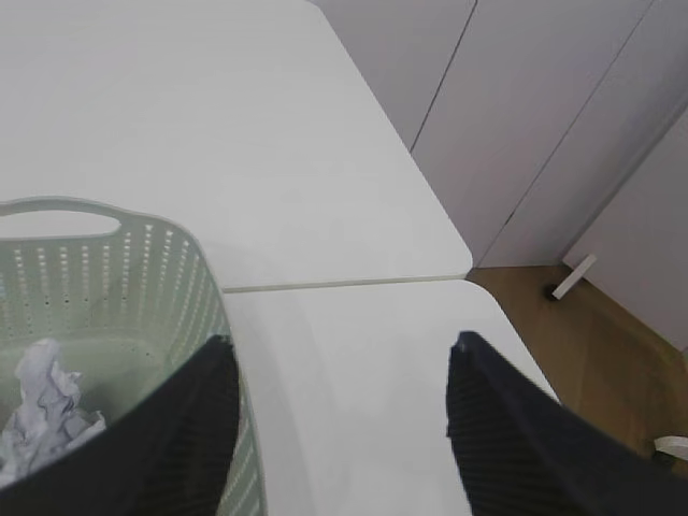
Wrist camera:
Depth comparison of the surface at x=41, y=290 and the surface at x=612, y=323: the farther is the surface at x=612, y=323.
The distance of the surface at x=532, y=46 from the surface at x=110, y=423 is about 101.1cm.
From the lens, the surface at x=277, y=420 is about 33.0cm away.
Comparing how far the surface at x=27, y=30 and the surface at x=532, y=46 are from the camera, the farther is the surface at x=532, y=46.
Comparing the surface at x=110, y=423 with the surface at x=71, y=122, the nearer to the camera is the surface at x=110, y=423.
